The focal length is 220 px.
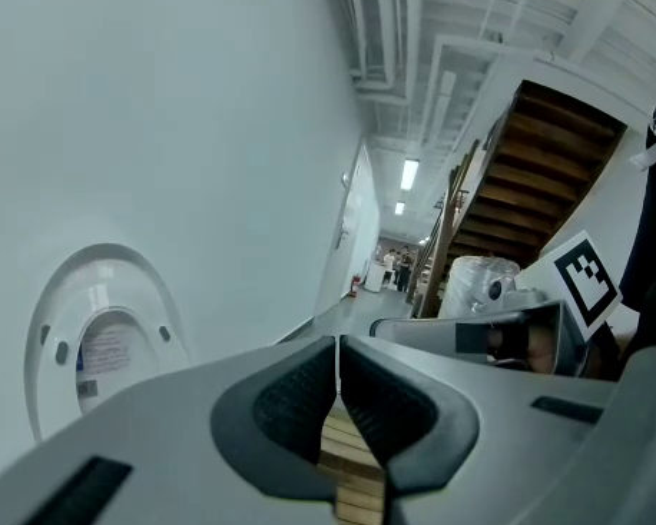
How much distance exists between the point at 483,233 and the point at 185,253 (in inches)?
116.02

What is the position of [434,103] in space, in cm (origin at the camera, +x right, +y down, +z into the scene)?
(93.2, -136.1, 145.8)

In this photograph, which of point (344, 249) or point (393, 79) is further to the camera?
point (344, 249)

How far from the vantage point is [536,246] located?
2.156m

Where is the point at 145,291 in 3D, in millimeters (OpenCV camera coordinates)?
(-436, 81, 441)

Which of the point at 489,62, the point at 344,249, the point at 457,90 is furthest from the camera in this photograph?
the point at 344,249

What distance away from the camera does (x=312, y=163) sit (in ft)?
4.104

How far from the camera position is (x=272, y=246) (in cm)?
110.3

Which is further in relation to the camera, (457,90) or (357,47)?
(457,90)

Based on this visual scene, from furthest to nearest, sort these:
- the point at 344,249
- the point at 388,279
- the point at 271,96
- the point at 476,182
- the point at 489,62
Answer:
the point at 388,279 > the point at 344,249 > the point at 476,182 > the point at 489,62 > the point at 271,96

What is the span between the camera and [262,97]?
0.684 metres

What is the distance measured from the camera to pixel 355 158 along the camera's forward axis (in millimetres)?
2016

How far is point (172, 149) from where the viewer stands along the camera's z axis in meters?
0.459

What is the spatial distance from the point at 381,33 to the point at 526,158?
1658 millimetres

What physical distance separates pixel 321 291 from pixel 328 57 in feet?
6.356

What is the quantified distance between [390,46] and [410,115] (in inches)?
36.24

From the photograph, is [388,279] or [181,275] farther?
[388,279]

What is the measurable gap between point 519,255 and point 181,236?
352.2cm

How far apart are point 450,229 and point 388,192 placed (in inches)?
45.28

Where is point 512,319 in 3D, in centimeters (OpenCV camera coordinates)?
(11.2, 3.9, 10.9)

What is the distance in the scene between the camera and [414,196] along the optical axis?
3.384 meters

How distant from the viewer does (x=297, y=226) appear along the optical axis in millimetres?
1307

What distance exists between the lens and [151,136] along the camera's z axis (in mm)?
390
